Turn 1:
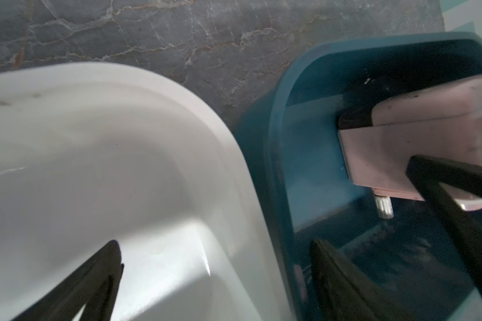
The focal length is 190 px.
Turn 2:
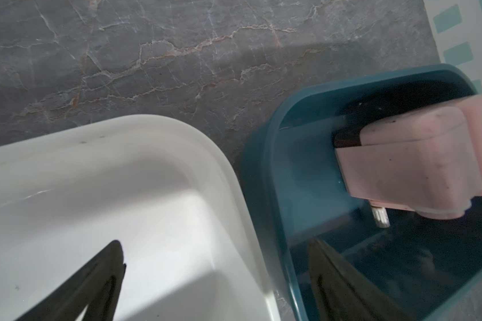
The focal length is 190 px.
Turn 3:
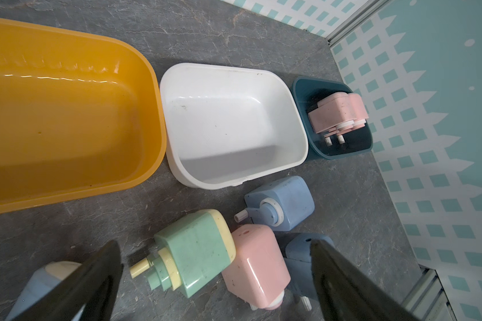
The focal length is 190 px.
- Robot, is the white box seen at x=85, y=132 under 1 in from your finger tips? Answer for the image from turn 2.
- No
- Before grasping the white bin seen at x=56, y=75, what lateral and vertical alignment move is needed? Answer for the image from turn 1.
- Move 1.8 in left and 3.1 in up.
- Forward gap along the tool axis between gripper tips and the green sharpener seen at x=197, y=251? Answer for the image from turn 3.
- I'd say 2.2 in.
